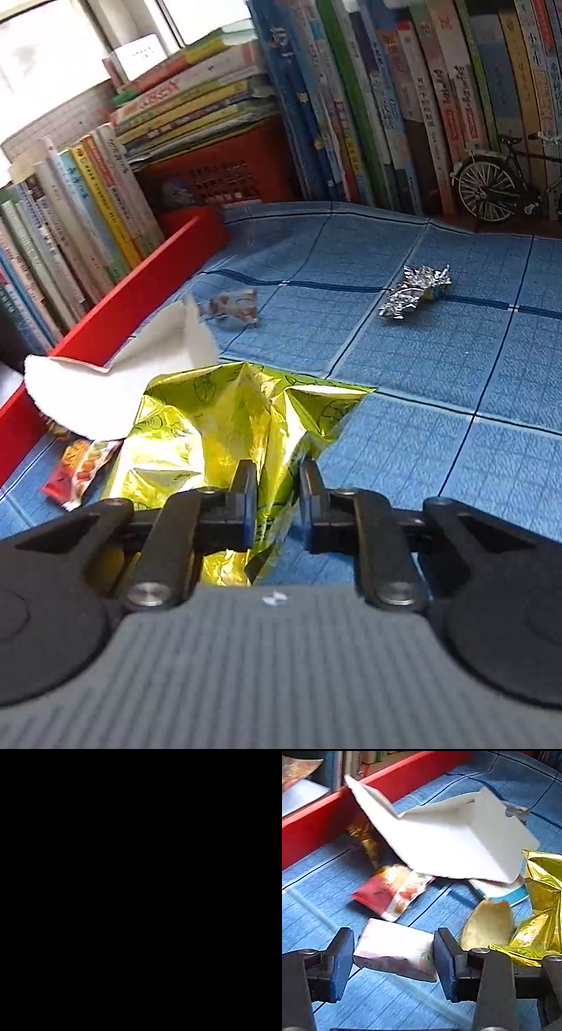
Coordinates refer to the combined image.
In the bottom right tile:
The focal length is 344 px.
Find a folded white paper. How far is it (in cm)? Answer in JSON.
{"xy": [454, 835], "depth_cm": 38.7}
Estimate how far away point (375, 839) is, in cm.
33.7
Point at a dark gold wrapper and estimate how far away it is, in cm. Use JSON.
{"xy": [364, 838], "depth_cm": 33.5}
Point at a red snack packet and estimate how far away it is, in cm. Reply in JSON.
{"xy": [395, 890], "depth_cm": 30.5}
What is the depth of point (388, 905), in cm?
29.7
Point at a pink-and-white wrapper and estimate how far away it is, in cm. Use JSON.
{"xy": [397, 947], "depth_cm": 13.8}
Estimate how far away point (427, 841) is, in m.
0.37
